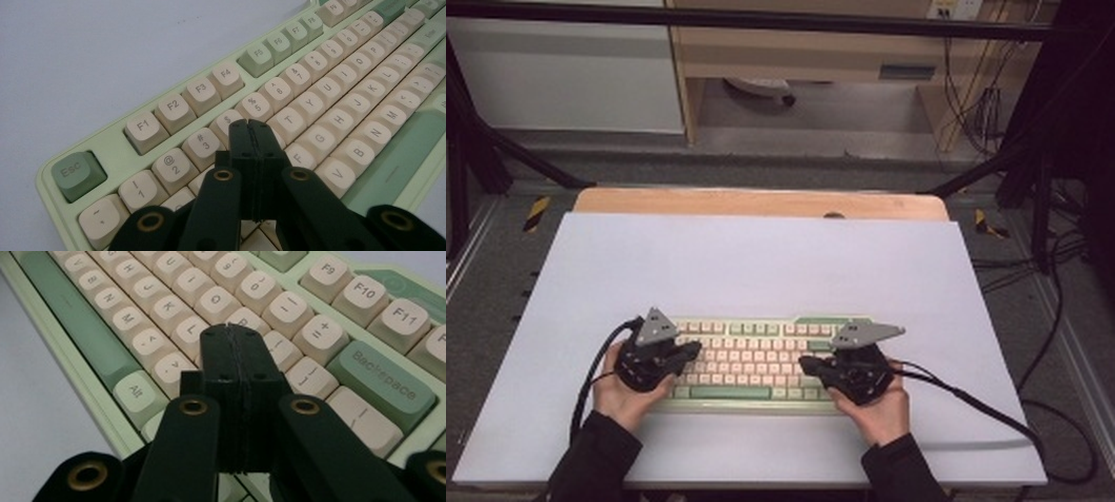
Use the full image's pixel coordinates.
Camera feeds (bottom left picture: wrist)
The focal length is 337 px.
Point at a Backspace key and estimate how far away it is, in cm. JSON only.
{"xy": [383, 372], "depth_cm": 12.6}
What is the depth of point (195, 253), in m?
0.180
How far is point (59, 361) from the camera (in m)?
0.174
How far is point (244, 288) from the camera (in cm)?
16.0
